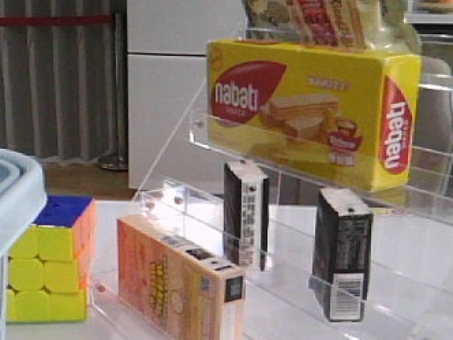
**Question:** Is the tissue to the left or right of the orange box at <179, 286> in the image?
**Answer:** right

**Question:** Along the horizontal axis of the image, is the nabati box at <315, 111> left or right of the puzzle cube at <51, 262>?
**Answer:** right

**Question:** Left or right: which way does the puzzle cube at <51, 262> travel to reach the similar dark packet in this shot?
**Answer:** right

